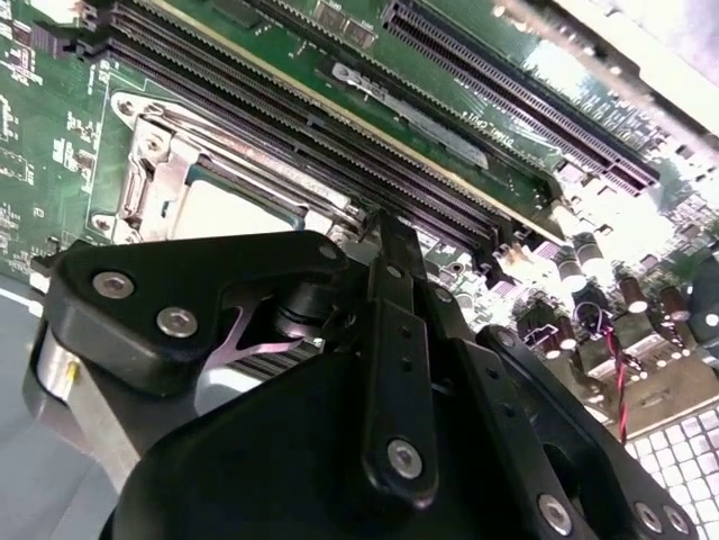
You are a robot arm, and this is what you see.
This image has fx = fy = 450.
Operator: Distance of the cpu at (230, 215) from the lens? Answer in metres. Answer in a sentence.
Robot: The estimated depth of the cpu at (230, 215) from the camera is 0.158 metres.
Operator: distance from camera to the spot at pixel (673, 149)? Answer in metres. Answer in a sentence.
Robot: Measured from the camera, the spot at pixel (673, 149) is 0.130 metres away.
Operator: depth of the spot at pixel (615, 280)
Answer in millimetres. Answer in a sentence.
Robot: The spot at pixel (615, 280) has a depth from the camera of 165 millimetres.
